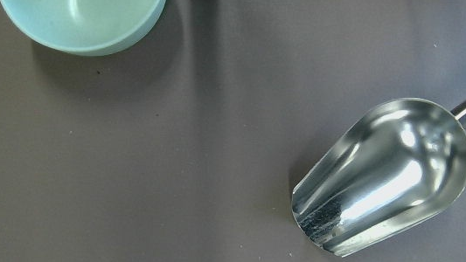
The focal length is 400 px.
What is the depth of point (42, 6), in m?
0.340
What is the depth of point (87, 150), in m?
0.358
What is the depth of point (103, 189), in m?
0.357
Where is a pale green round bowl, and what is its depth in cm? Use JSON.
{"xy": [80, 10], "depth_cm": 35.9}
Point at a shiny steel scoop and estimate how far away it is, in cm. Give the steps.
Position in the image: (384, 180)
Opposite edges: (398, 99), (450, 204)
Size in pixels = sqrt((450 - 398)^2 + (204 - 99)^2) = 117 px
Physical size ≈ 9.6 cm
Distance = focal length * physical size / size in pixels = 400 * 9.6 / 117 = 32.8 cm
